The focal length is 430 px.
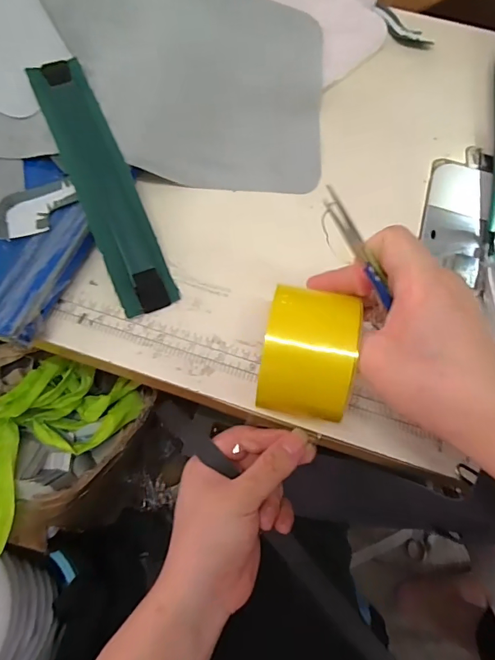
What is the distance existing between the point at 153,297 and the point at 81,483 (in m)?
0.32

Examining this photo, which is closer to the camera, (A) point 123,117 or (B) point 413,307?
(B) point 413,307

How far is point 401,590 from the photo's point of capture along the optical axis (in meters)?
0.89

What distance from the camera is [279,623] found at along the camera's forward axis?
360 millimetres

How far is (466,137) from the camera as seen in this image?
1.444 feet

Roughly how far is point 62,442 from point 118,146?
393 mm

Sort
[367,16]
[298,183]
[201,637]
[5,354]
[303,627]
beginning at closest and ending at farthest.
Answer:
[201,637] < [303,627] < [298,183] < [367,16] < [5,354]

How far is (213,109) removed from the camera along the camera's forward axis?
41.6 cm

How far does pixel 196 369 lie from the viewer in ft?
1.11

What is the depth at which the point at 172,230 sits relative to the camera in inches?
14.84

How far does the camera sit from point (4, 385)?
0.62 m

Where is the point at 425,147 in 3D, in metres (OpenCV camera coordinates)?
(0.183, -0.190, 0.437)

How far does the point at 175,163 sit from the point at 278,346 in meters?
0.23

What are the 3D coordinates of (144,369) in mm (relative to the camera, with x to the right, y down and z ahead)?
(-81, 29, 336)

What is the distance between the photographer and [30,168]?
363 mm

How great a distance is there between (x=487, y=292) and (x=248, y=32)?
34.8cm

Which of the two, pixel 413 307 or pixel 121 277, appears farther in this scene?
pixel 121 277

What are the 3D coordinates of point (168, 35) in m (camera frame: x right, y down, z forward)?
(-0.079, -0.295, 0.414)

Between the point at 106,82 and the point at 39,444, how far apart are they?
0.46 metres

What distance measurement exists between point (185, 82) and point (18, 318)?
0.28 metres

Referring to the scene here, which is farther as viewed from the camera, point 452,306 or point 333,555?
point 333,555

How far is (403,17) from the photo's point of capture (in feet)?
1.64

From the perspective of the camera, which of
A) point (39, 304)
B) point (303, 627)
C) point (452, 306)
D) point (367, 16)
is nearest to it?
point (452, 306)
